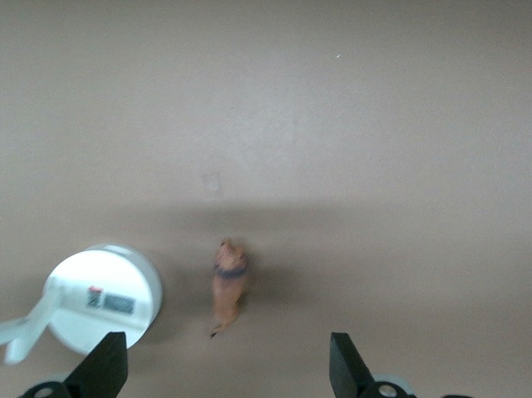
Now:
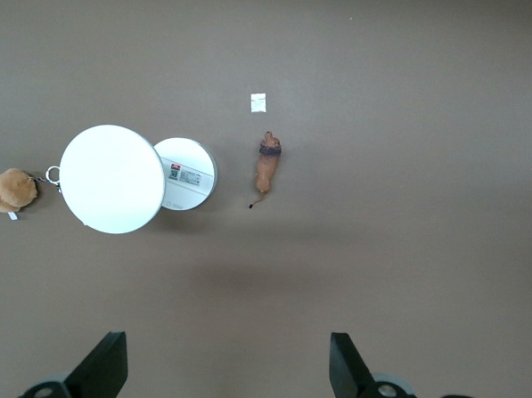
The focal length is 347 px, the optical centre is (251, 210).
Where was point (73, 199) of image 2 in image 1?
out of view
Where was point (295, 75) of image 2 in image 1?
[263, 143]
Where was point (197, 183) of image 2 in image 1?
[130, 311]
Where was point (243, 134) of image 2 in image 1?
[194, 232]
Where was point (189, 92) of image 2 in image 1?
[110, 177]
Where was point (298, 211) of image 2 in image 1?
[283, 335]
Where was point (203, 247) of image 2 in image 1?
[151, 392]
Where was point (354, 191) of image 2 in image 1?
[362, 302]
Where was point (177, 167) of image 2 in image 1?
[99, 290]
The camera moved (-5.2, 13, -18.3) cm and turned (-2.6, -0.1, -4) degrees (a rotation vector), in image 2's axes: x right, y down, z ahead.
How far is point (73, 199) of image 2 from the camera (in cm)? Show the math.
Match in image 1: out of view, so can't triangulate
Depth by eye ≈ 37.7 cm
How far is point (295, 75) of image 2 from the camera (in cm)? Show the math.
Match in image 1: (263, 143)
Lens distortion: small
Corrected for the turn = (263, 143) rotated by (2.6, 0.1, 4) degrees = (269, 128)
Shift in y = 128 - 75 = 53 px
Pixels from centre = 128 - 210 = -82 px
Depth = (focal length × move down - pixels from centre × move ahead) / shift = (347 × 13 - (-82) × (-18.3)) / 53 = (4511 - 1500.6) / 53 = 3010.4 / 53 = 56.8 cm
